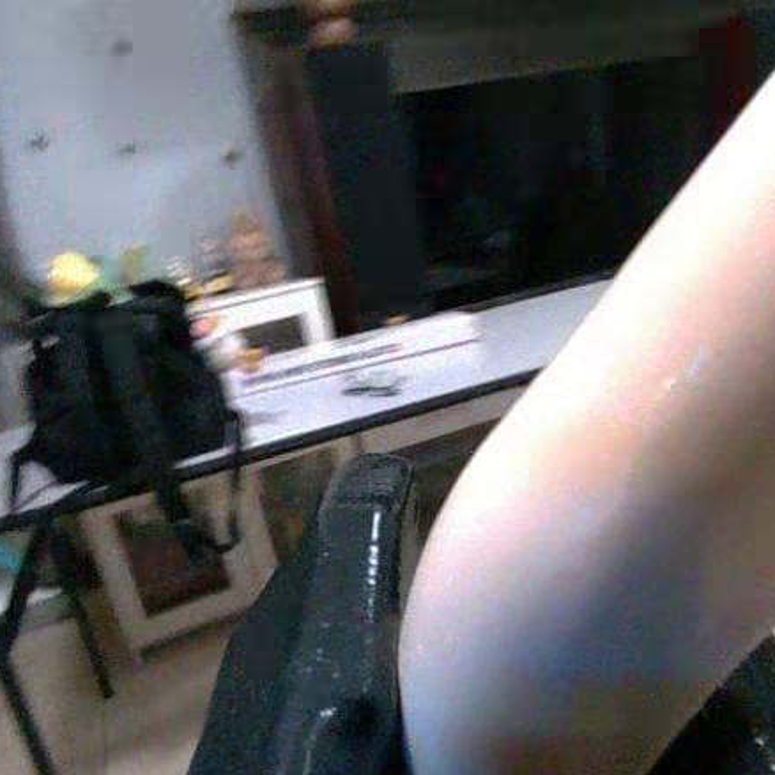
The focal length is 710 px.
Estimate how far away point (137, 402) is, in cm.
89.8
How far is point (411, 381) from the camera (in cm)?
121.8
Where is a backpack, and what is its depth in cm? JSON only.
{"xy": [126, 402], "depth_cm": 89.7}
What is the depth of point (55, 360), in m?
0.962
